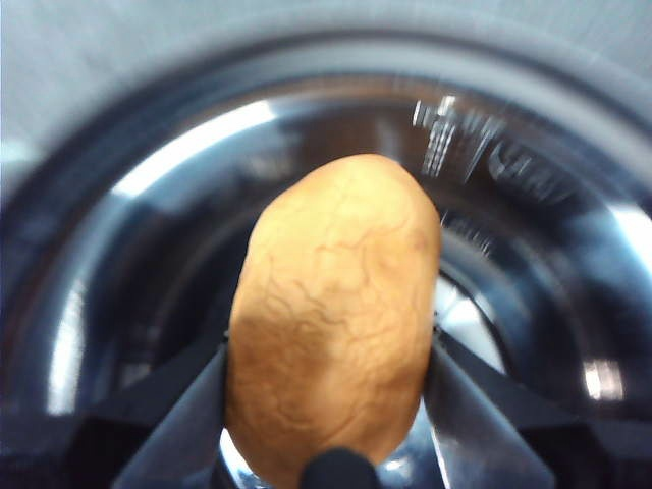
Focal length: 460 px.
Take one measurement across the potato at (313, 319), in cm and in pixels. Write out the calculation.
Actual size ≈ 4.7 cm
Endpoints: (231, 313), (432, 330)
Apparent size = √((432 − 231)² + (330 − 313)²) = 202 px
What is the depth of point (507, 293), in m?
0.21
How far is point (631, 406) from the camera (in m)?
0.15
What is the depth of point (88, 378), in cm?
17.0
